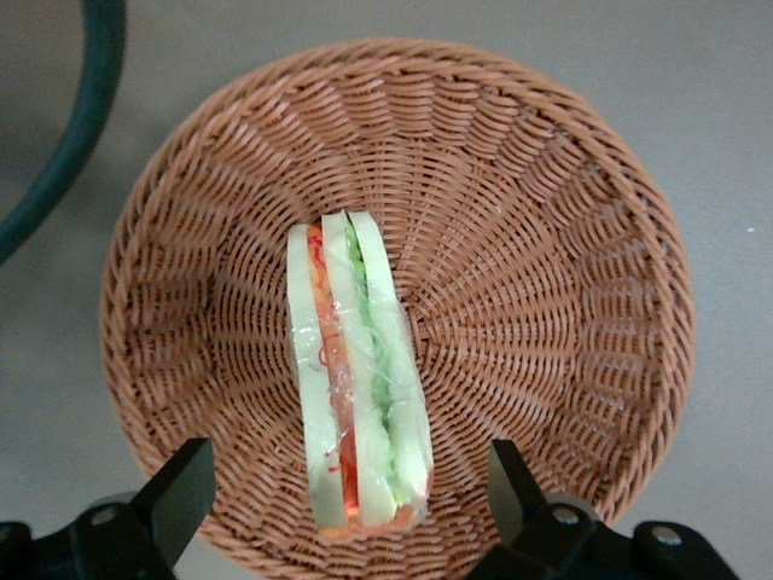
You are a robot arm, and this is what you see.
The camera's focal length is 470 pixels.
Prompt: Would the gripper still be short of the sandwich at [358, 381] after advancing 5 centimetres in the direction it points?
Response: no

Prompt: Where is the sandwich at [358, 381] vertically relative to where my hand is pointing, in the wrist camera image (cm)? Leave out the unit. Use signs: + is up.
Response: 1.3

